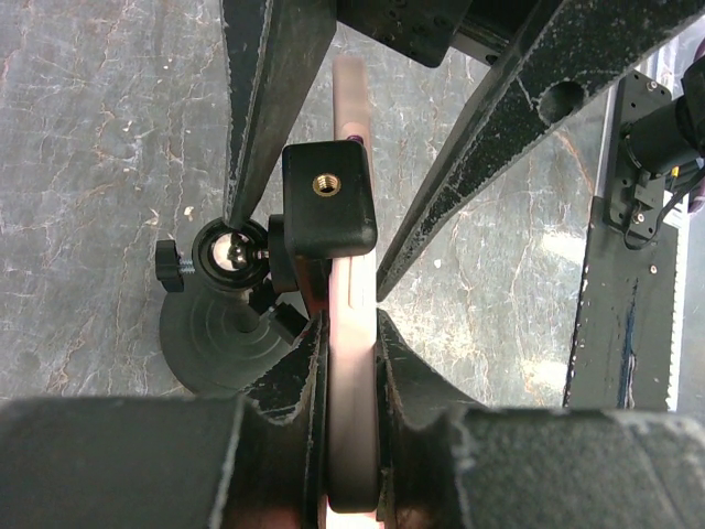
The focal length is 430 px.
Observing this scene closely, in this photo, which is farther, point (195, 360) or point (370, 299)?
point (195, 360)

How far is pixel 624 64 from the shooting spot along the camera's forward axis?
0.08 meters

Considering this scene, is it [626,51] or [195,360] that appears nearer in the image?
[626,51]

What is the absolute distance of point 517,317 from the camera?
1.262 feet

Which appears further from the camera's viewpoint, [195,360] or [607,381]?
[607,381]

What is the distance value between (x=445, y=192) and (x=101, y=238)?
10.63 inches

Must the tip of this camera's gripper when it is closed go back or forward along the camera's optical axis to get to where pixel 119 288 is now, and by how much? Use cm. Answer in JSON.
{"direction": "forward", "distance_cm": 14.2}

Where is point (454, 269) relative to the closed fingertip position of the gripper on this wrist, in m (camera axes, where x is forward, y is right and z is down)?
(0.225, 0.084, -0.015)

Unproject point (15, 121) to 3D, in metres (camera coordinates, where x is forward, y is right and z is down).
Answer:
(0.291, -0.234, -0.098)

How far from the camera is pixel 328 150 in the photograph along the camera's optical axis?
123mm

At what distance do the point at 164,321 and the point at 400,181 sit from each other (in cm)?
21.8

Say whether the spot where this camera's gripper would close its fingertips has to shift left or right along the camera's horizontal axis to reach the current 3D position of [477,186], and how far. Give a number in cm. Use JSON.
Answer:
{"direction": "right", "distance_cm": 3.1}

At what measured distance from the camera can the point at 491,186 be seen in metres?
0.41

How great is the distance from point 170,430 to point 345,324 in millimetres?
79

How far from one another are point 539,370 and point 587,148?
24.6 cm

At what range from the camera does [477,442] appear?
0.03 metres

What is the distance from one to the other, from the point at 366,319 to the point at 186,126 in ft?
0.92

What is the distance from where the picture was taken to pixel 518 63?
0.09 m

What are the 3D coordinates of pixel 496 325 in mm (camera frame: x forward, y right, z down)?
(376, 120, 52)

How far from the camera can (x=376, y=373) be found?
0.10 meters

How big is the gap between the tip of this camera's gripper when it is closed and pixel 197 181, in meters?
0.23

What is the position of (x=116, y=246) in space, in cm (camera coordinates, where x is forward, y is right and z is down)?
(29.5, -16.7, -1.3)

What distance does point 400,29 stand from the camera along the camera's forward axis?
137 mm

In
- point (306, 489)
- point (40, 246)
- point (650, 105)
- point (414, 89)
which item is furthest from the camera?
point (650, 105)

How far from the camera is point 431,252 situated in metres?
0.37

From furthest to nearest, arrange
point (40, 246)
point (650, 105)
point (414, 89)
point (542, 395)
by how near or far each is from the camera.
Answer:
point (650, 105) → point (414, 89) → point (542, 395) → point (40, 246)

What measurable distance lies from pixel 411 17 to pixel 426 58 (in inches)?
0.72
